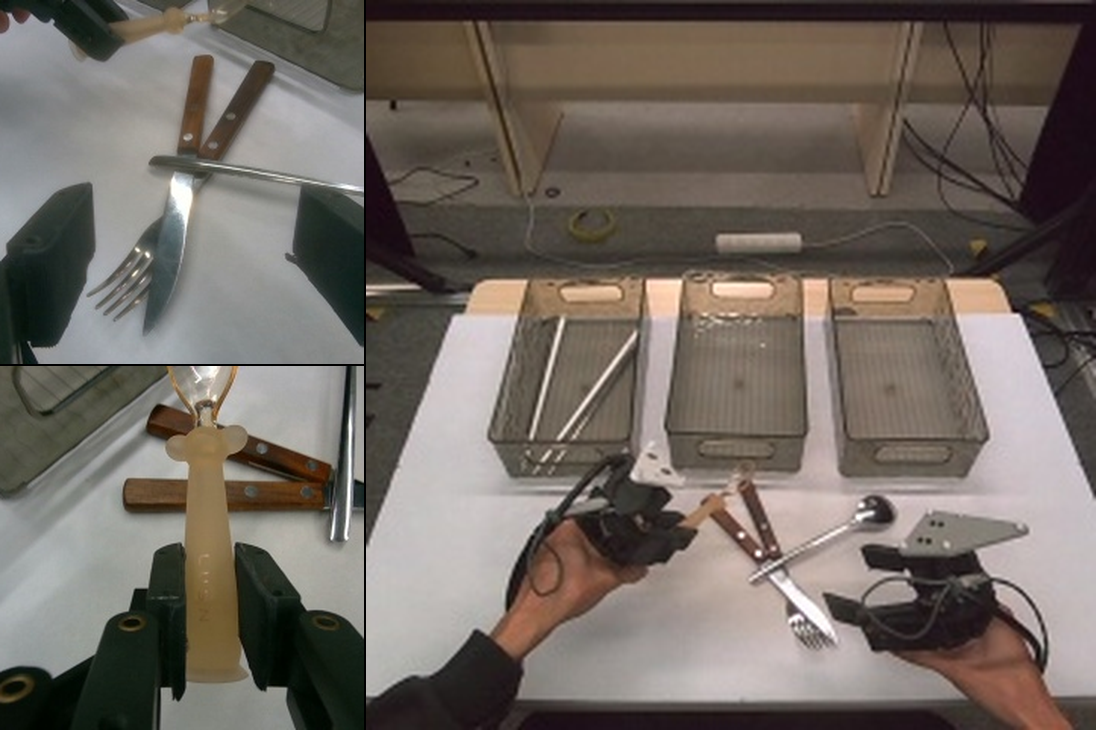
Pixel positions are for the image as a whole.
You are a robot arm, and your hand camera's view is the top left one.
For this image, is the point at 21,290 less than 4.5 cm away from the camera?
[A] No
[B] Yes
A
If you stretched a string from the wooden-handled fork @ 143,263 straight to the wooden-handled knife @ 178,205, how long would it be?
[A] 2.4 cm
[B] 3.7 cm
B
If I'm looking through this camera, how far away is the wooden-handled knife @ 178,205?
[A] 2.4 cm
[B] 9.5 cm
[C] 4.8 cm
[D] 18.7 cm
D
How far does the camera sit from the point at 290,299?
[A] 6.1 cm
[B] 9.8 cm
[C] 3.8 cm
[D] 15.8 cm
D
